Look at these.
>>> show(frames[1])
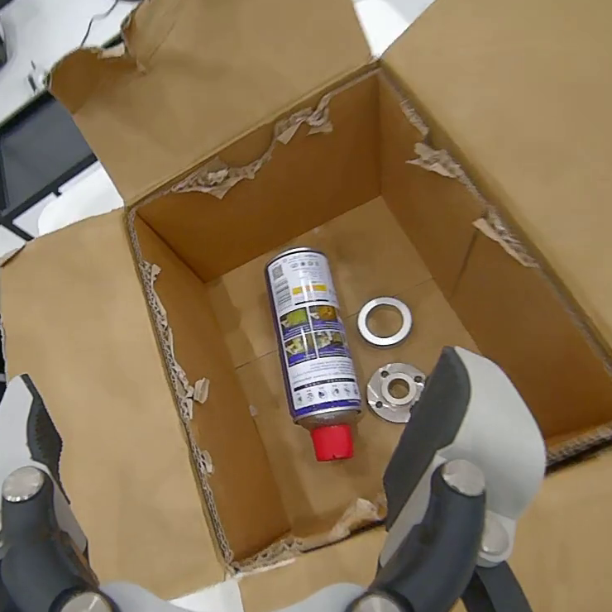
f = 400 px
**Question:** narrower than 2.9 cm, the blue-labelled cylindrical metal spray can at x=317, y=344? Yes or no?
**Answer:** No.

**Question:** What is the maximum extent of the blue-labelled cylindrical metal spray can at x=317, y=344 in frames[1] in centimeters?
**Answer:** 19.7 cm.

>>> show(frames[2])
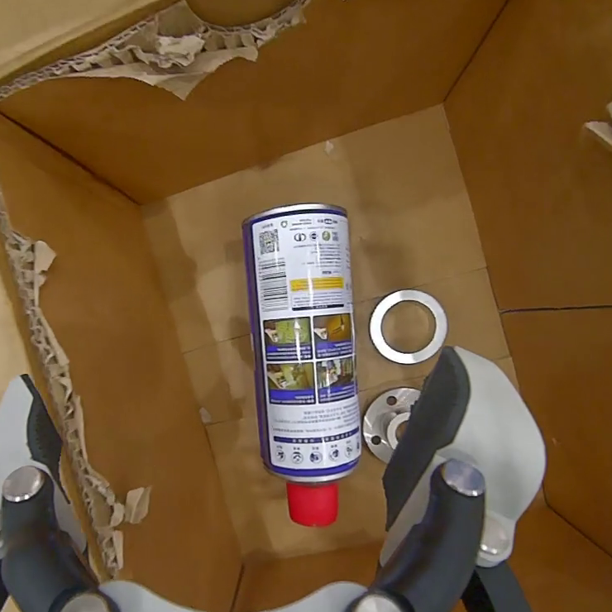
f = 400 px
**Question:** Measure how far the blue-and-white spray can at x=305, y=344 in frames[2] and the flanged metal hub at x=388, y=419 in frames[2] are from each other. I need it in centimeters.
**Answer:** 9.5 cm.

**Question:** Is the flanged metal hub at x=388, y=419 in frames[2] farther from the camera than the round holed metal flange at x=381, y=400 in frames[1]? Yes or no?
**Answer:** No.

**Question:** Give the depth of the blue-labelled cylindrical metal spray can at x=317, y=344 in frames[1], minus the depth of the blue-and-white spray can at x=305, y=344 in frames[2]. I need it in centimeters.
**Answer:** 12.3 cm.

